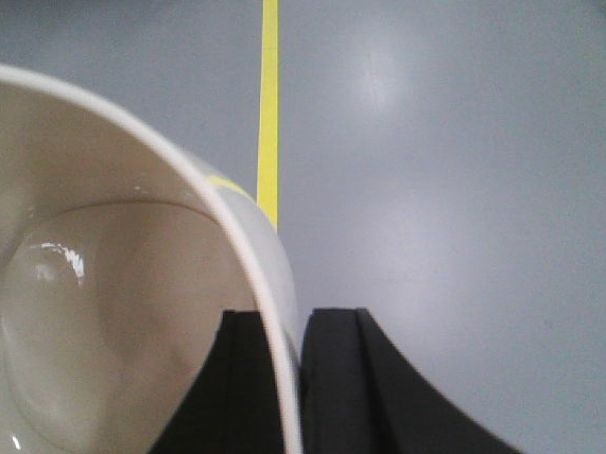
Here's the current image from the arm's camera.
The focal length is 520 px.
Of the two, pixel (10, 347) and pixel (555, 193), the one nearest the camera is pixel (10, 347).
The camera sees pixel (566, 33) at a depth of 171.8 cm.
Out of the white bin at (116, 318) and pixel (133, 89), the one further from the camera is pixel (133, 89).
From the lens, pixel (36, 446) is about 18.7 cm away.
